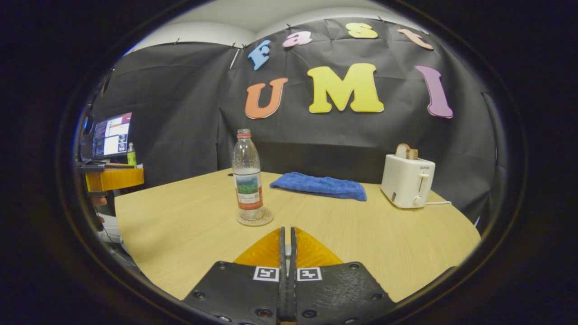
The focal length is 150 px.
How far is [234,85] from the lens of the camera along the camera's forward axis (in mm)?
878

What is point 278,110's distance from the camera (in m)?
0.740

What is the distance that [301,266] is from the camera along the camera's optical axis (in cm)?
7.4

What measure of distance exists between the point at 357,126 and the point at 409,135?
24.2 cm

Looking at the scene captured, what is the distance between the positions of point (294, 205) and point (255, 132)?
588mm

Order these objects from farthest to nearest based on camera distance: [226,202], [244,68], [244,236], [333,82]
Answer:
[244,68] → [333,82] → [226,202] → [244,236]

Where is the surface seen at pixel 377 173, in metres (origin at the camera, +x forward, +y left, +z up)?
(0.554, -0.381, -0.035)

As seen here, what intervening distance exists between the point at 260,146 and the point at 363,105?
596mm

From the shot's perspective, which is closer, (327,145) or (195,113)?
(327,145)

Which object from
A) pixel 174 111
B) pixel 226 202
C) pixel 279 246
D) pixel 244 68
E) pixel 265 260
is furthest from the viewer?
pixel 244 68

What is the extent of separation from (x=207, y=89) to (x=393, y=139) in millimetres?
1245

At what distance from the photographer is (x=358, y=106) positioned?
53.7 centimetres

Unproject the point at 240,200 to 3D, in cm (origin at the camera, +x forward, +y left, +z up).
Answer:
(27.9, 10.6, -7.9)

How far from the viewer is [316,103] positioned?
2.094ft

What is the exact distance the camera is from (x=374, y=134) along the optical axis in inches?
20.63

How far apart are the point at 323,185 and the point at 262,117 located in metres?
0.566

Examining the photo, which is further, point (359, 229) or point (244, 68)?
point (244, 68)

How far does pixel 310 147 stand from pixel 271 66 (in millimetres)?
708

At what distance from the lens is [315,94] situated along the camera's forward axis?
24.89 inches

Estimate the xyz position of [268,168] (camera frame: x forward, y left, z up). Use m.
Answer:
(0.809, 0.126, -0.010)

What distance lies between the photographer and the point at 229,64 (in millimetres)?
887

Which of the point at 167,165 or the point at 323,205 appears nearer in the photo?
the point at 323,205

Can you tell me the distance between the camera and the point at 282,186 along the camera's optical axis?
1.764 feet
